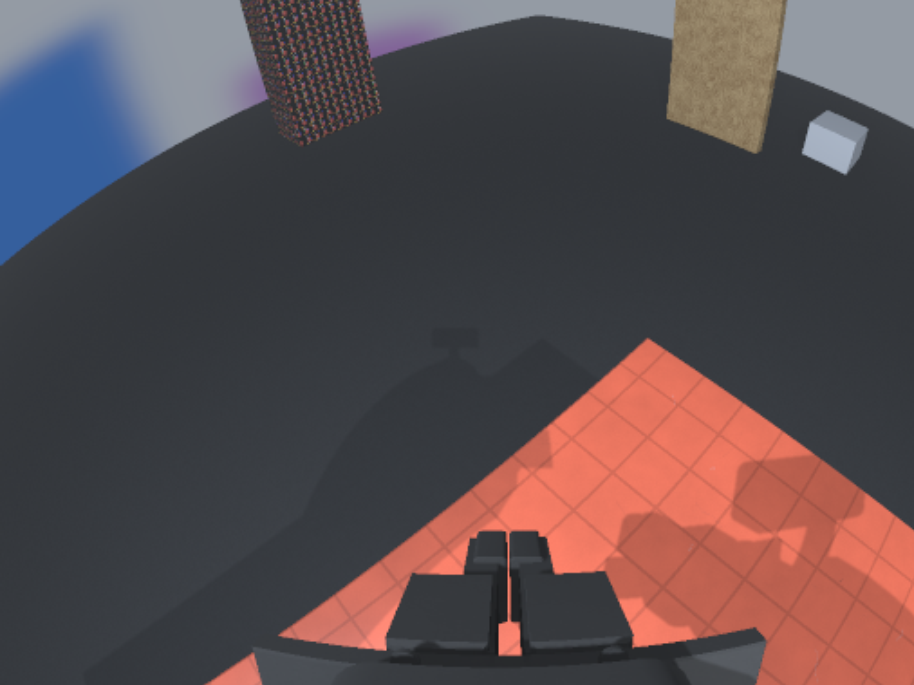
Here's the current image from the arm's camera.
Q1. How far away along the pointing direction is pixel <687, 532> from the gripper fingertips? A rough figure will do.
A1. ~14 cm

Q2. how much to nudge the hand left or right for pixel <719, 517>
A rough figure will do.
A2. Right 14 cm

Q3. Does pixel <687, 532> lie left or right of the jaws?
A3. Right

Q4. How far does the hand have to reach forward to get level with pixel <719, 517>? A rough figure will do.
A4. ~15 cm

